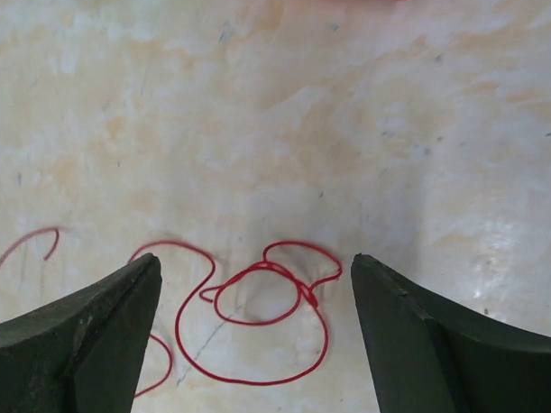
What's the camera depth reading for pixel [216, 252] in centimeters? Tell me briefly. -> 22 cm or so.
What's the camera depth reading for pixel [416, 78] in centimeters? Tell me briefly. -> 19 cm or so.
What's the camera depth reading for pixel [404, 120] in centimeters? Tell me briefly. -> 19 cm or so.
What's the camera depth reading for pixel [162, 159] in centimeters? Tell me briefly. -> 23 cm or so.
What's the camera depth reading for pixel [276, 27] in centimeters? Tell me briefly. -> 20 cm or so.
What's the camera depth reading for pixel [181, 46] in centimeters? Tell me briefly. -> 22 cm or so.
